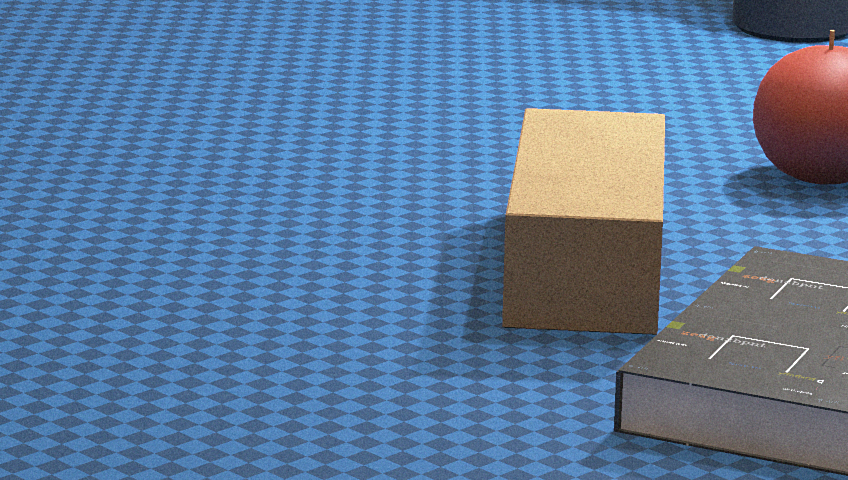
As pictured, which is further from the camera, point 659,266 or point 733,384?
point 659,266

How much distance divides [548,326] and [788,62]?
27.4cm

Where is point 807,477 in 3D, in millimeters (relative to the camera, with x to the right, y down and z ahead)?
(155, 96, 1160)

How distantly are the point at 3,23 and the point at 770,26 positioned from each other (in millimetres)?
485

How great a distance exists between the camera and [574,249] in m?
1.300

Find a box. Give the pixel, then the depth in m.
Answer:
[585,222], 1.295 m

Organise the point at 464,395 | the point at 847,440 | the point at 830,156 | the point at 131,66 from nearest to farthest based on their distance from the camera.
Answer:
the point at 847,440, the point at 464,395, the point at 830,156, the point at 131,66

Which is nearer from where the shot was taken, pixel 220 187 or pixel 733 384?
pixel 733 384

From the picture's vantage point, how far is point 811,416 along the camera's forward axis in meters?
1.163

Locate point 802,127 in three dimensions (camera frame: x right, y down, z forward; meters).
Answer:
(0.197, -0.059, 1.493)

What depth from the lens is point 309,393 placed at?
1236 millimetres

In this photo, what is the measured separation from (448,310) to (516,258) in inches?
2.01

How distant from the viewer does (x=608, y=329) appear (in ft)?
4.301

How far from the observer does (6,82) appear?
5.537 feet

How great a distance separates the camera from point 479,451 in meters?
1.179

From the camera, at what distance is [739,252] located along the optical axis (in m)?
1.422

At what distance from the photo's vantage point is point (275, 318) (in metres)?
1.322

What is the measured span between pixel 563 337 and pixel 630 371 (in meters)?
0.117
